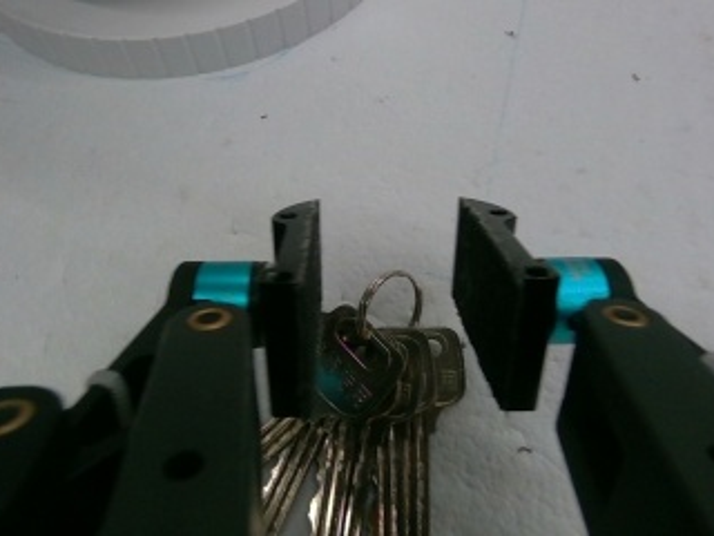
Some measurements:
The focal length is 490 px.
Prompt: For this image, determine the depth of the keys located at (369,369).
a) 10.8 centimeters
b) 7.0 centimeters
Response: a

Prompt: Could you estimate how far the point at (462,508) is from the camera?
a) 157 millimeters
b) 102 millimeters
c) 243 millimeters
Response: b

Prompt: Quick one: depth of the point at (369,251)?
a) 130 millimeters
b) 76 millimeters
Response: a

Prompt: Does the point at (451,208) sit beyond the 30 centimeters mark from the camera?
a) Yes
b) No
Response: b

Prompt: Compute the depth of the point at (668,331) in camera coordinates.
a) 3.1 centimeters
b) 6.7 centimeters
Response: b

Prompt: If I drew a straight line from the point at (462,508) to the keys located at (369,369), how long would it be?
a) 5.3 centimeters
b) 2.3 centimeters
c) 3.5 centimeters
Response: c

